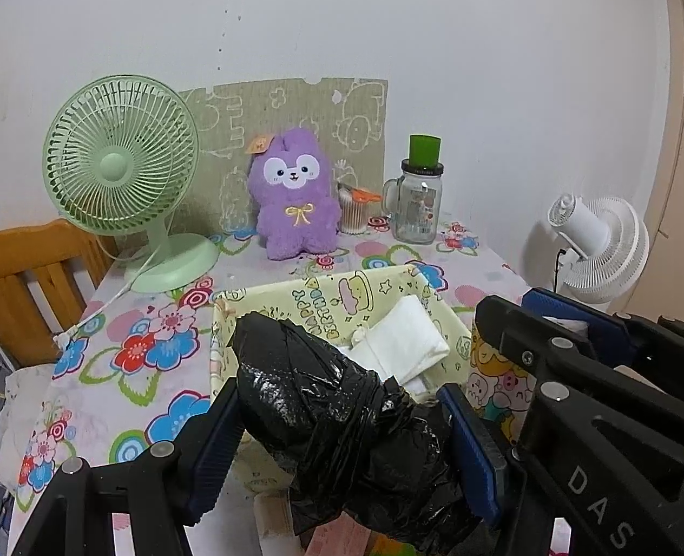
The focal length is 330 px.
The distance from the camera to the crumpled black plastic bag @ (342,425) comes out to eighty-seven millimetres.
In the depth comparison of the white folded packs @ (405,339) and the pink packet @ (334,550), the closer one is the pink packet.
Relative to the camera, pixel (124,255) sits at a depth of five hundred sixty-four millimetres.
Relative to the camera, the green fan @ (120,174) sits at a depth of three hundred eighteen millimetres.
